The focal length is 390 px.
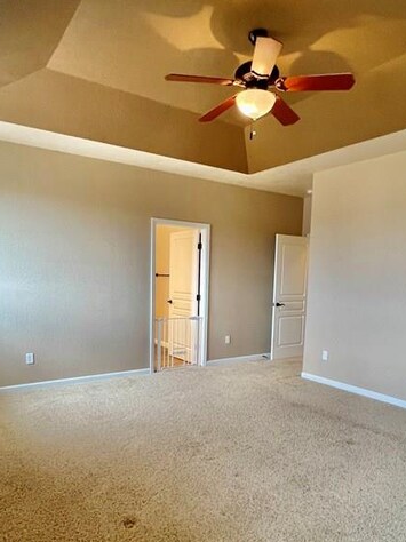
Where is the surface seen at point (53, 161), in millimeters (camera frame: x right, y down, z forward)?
(-1711, -1194, 4710)

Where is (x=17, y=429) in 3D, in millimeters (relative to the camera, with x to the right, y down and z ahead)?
(-1633, 1415, 3306)

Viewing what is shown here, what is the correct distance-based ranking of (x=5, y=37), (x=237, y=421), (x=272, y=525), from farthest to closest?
(x=237, y=421)
(x=5, y=37)
(x=272, y=525)

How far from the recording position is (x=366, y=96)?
3809 millimetres

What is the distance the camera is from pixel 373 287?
4.64 metres

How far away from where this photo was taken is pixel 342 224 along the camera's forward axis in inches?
199

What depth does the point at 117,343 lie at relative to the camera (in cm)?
509

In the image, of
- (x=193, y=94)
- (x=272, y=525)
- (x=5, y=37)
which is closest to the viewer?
(x=272, y=525)

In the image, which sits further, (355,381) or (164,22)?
(355,381)

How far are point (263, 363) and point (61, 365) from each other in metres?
3.07

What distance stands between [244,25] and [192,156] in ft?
6.36

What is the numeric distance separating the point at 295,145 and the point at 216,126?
969 mm

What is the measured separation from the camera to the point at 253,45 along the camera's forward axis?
3287mm

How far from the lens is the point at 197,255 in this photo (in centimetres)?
596

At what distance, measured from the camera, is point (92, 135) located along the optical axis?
4.23m

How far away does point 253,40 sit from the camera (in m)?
3.11

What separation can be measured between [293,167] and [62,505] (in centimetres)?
443

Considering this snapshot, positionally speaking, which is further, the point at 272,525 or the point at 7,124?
the point at 7,124

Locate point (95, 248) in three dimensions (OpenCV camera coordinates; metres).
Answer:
(-1.33, -0.23, 4.95)

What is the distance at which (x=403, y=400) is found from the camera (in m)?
4.21

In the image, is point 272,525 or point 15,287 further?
point 15,287

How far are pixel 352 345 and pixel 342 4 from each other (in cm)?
343

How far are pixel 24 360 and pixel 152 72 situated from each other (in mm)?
3291
